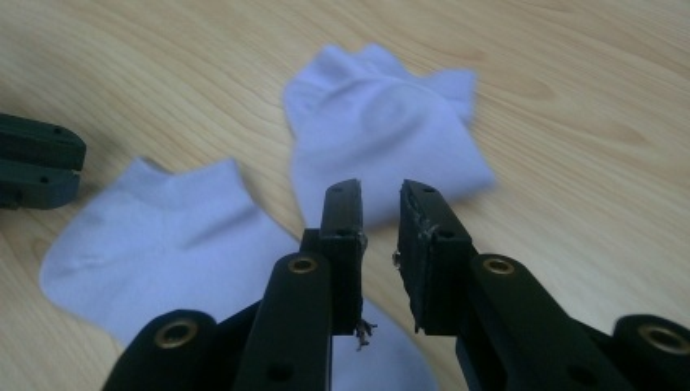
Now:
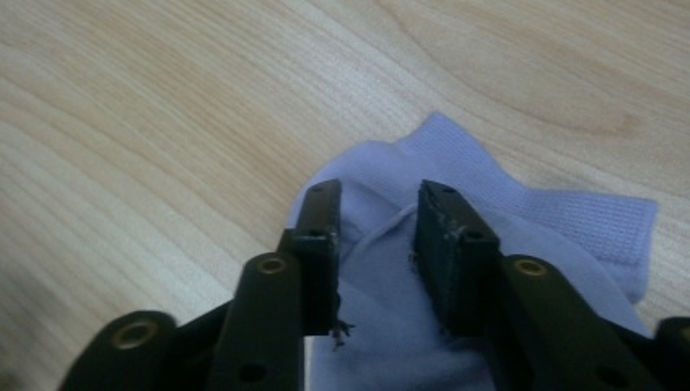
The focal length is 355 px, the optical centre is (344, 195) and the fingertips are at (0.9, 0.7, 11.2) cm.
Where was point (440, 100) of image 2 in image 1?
[376, 35]
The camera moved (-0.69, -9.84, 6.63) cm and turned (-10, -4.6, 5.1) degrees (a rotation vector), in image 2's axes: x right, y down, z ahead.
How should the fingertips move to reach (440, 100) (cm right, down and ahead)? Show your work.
Match in image 1: (376, 35)
Lens distortion: small
Without the rotation = (376, 35) rotated by (10, 4.6, -5.1) degrees = (391, -53)
Shift in y = -53 - 100 = -153 px
Pixels from centre = -53 - 195 = -248 px
Depth = (focal length * move down - pixels from centre * move ahead) / shift = (355 * (-9.84) - (-248) * 6.63) / (-153) = (-3493.2 - (-1644.24)) / (-153) = -1848.96 / (-153) = 12.1 cm
Right of the camera = (x - centre x) * depth / focal length = (440 - 344) * 12.1 / 355 = 3.3 cm
Down from the camera = (y - centre y) * depth / focal length = (100 - 195) * 12.1 / 355 = -3.2 cm
From the fingertips = (right, down, depth) - fingertips = (3.3, -3.2, 12.1) - (0.9, 0.7, 11.2) = (2.4, -3.9, 0.9) cm
If I closed now, would that point be between the fingertips? no
